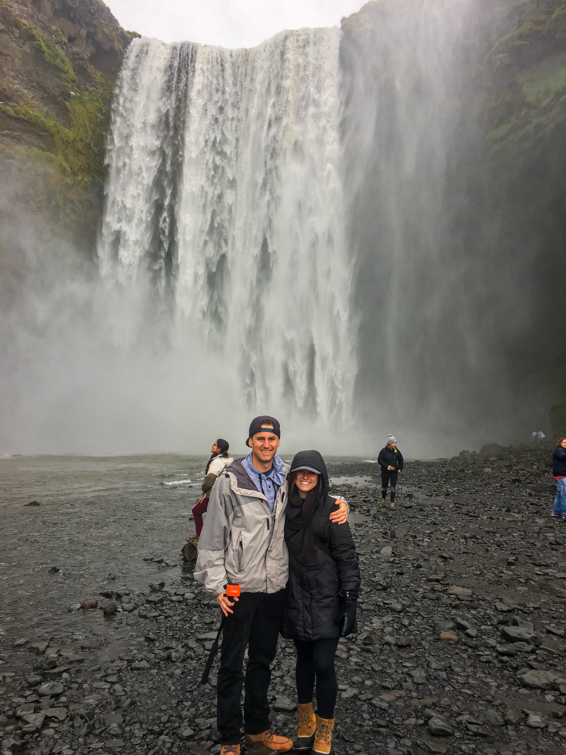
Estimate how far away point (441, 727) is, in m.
3.479
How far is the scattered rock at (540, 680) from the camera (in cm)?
414.1
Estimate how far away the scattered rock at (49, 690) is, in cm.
392.8
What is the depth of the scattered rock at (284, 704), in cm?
383.6
